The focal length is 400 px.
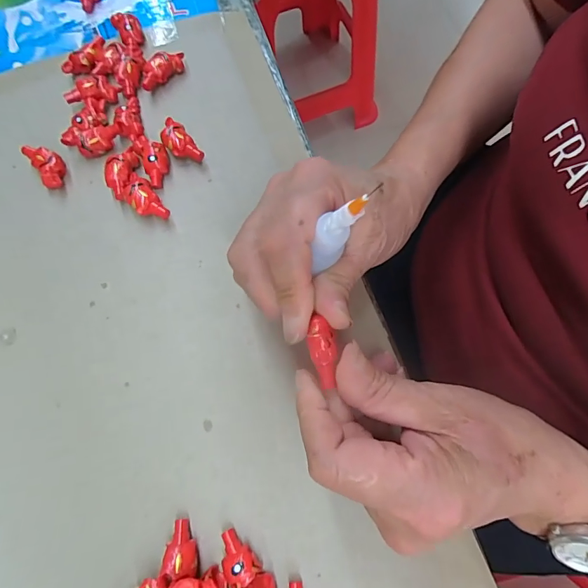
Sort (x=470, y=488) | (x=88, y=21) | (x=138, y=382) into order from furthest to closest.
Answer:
(x=88, y=21), (x=138, y=382), (x=470, y=488)

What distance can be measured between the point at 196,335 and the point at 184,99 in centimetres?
17.7

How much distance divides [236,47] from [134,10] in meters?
0.087

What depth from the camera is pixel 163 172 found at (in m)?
0.270

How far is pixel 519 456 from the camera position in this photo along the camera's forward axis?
0.165 m

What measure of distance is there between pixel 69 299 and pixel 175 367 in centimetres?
8.1

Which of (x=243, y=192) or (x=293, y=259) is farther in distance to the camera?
(x=243, y=192)

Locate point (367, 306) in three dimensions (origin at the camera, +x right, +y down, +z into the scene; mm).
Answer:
(47, 8, 257)

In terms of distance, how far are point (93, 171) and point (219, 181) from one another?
8.7cm

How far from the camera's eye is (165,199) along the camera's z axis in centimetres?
26.9

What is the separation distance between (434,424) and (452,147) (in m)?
0.169

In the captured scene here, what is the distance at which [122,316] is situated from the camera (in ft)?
0.806

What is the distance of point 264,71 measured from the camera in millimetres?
313

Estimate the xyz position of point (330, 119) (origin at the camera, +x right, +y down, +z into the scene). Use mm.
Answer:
(100, -476, 1100)

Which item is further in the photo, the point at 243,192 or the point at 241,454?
the point at 243,192

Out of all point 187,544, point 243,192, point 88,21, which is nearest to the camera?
point 187,544

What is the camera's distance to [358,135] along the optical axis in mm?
1181

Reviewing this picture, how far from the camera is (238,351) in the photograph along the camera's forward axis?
0.784 feet

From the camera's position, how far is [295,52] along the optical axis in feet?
4.126

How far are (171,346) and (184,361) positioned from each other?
0.041 feet

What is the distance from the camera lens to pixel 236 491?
0.705 feet

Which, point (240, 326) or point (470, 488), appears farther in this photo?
point (240, 326)

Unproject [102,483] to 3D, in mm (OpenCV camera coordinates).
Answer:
(-104, 103, 219)
